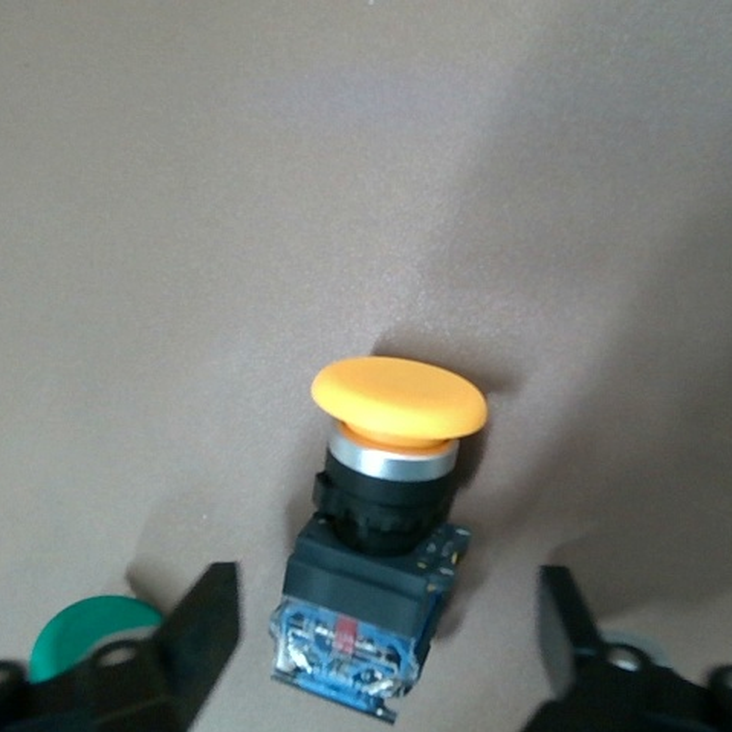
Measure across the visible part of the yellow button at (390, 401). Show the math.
Actual size: about 3.4 cm
Opposite edges: (312, 388), (485, 417)
Apparent size = sqrt((485 - 312)^2 + (417 - 388)^2) = 175 px
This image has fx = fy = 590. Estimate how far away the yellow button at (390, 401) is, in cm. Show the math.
Depth = focal length * actual size / apparent size = 590 * 3.4 / 175 = 11.5 cm
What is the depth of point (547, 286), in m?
0.138
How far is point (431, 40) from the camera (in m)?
0.136
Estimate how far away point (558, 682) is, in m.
0.124
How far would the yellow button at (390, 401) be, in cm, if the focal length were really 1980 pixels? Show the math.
Depth = focal length * actual size / apparent size = 1980 * 3.4 / 175 = 38.5 cm
